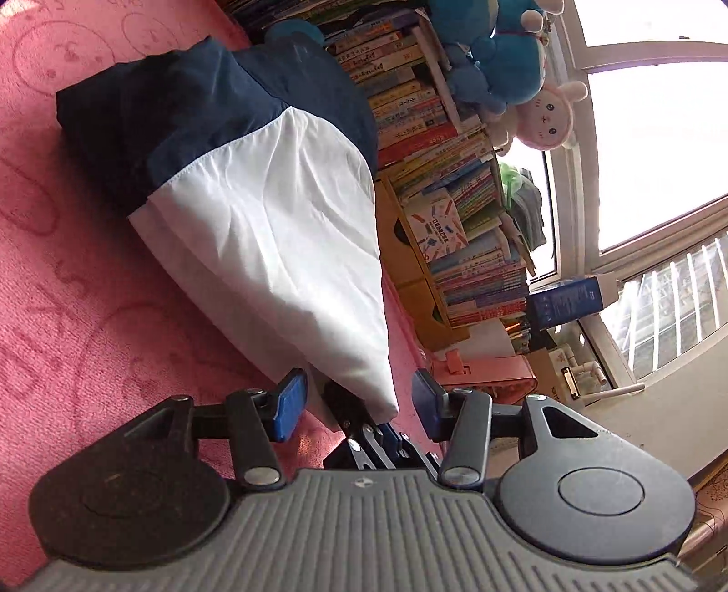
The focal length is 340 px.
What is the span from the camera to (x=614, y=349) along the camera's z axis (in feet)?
2.698

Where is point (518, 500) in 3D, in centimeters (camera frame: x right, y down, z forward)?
(2.8, 3.7, 4.8)

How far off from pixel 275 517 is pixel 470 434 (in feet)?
0.171

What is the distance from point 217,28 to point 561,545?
0.465 meters

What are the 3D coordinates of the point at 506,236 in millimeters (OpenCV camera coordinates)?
(327, -133, 718)

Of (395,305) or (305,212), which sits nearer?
(305,212)

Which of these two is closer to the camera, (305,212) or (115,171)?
(115,171)

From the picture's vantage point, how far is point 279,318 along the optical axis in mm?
136

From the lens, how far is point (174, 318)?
135 millimetres

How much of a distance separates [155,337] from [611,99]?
1.005m

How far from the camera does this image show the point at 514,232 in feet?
2.273

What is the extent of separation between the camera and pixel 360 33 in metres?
0.396

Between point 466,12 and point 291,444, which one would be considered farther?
point 466,12

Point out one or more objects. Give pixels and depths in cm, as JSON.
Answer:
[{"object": "pink blanket", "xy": [82, 292], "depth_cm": 9.1}]

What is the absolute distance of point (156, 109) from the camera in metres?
0.094

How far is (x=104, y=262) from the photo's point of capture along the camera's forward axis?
0.105 metres

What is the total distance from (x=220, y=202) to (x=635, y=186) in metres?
1.164

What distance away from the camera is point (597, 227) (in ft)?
2.796
